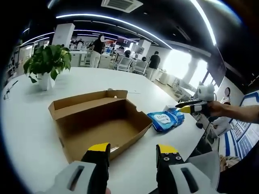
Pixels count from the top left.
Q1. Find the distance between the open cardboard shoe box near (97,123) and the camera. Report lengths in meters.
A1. About 0.311 m.

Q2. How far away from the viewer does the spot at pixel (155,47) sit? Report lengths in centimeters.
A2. About 465.4 cm.

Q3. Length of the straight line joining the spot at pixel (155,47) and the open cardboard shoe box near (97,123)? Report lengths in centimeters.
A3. About 606.2 cm.

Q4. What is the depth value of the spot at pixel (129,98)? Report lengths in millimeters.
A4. About 554 mm.

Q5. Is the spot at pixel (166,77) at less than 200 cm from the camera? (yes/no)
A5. No.

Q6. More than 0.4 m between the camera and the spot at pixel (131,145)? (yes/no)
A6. No.

